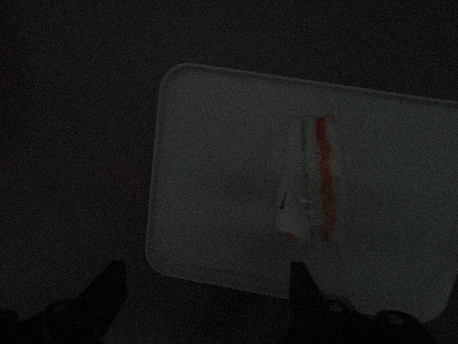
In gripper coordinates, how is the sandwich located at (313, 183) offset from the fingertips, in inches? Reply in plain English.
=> From the current fingertip position, the sandwich located at (313, 183) is reached by moving 3.7in to the right, 1.1in up and 4.4in forward.
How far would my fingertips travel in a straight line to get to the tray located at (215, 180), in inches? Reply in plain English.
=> The tray located at (215, 180) sits 7.3in from the gripper's fingertips.
